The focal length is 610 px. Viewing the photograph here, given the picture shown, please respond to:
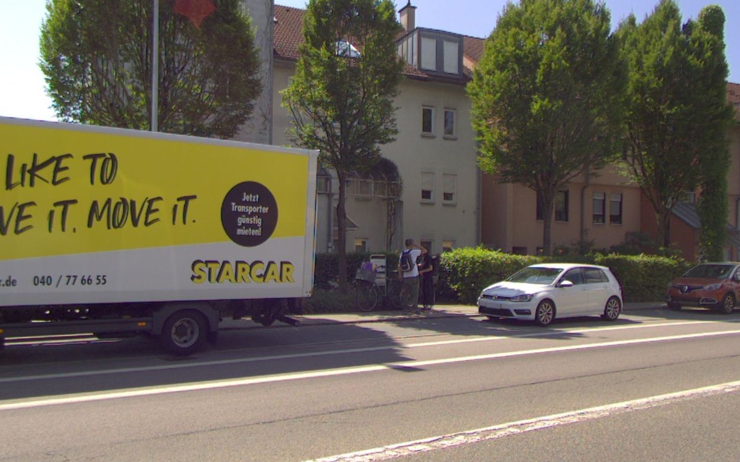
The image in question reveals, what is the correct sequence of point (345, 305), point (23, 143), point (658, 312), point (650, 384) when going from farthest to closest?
point (658, 312)
point (345, 305)
point (23, 143)
point (650, 384)

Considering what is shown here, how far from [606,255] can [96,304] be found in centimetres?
1967

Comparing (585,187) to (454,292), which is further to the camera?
(585,187)

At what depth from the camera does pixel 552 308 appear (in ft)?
51.0

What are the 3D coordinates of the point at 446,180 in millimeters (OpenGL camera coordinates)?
(3284, 2122, -27500)

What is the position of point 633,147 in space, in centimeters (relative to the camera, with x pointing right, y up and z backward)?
(1066, 325, -2653)

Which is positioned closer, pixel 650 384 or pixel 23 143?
pixel 650 384

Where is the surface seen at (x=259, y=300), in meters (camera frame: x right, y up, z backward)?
(-2.08, -1.26, -11.22)

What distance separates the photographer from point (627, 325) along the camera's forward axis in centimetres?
1431

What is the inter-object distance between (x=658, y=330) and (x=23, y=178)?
40.1ft

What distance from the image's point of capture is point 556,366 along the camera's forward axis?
27.8 ft

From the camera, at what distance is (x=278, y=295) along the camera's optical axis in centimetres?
1137

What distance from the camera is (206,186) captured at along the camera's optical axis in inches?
384

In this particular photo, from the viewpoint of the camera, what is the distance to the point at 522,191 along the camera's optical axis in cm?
2973

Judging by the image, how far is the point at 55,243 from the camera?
27.6 feet

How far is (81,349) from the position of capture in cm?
948

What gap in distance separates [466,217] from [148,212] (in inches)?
797

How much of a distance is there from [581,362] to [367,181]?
1745 cm

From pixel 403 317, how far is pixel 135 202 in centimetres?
773

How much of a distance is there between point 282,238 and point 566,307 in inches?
330

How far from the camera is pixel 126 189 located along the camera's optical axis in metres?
8.96

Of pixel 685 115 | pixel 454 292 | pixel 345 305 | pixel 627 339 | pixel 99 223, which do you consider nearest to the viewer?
pixel 99 223

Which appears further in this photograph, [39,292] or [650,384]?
[39,292]
